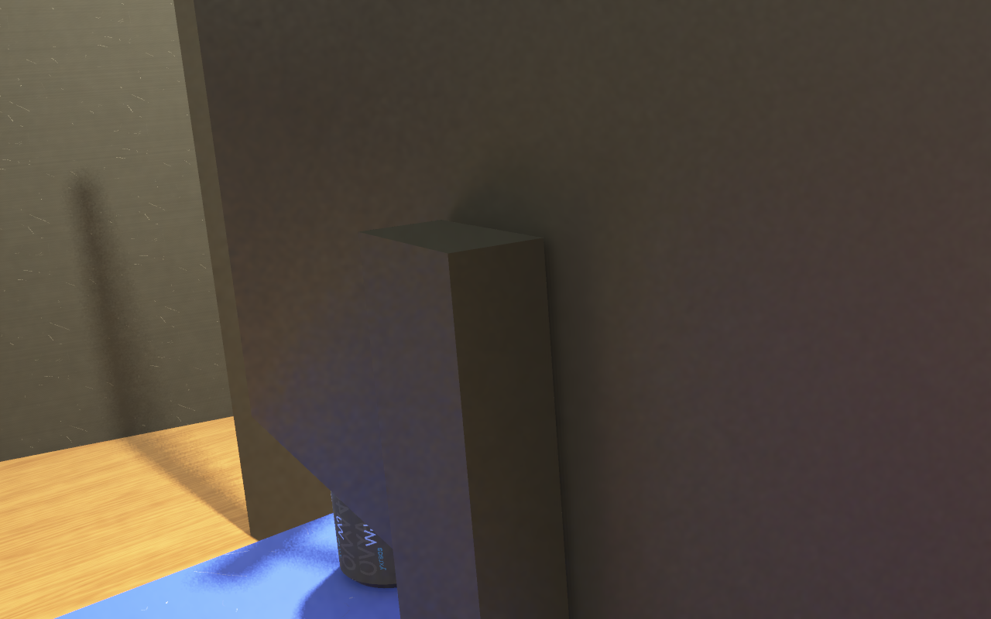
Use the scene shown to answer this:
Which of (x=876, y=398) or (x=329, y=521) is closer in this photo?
(x=876, y=398)

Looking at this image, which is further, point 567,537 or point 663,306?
point 567,537

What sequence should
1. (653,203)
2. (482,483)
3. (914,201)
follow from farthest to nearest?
(482,483), (653,203), (914,201)

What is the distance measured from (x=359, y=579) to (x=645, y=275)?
495mm

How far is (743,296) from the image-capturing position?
17.3 centimetres

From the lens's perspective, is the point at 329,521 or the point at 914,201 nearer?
the point at 914,201

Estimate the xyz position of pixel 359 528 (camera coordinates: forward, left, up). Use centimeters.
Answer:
(62.9, 8.8, -14.2)

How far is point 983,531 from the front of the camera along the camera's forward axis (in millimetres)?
138

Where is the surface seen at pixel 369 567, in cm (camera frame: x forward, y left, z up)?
(63.4, 8.2, -16.8)

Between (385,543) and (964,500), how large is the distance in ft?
1.712

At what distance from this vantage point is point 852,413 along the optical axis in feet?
0.511

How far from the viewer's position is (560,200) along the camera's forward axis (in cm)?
22.1

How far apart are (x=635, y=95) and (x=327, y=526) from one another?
2.002ft

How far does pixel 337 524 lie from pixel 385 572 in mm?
47

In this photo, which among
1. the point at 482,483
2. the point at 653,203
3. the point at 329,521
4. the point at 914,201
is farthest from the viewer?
the point at 329,521

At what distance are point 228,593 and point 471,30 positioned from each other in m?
0.514

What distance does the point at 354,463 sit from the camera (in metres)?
0.388

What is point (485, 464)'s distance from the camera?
0.229m

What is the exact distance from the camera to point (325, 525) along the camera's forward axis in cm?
74.4

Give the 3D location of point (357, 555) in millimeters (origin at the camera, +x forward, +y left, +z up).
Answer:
(636, 90, -161)

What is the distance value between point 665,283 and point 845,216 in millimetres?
48

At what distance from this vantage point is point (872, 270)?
5.79 inches

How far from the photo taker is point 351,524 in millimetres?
633
